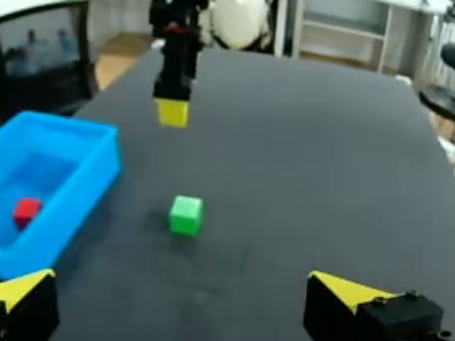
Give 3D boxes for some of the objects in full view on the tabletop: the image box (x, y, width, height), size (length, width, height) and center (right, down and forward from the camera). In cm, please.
1. green cube: [170, 196, 32, 41], [3.2, 3.1, 3.0], [-4.6, 5.4, 38.8] cm

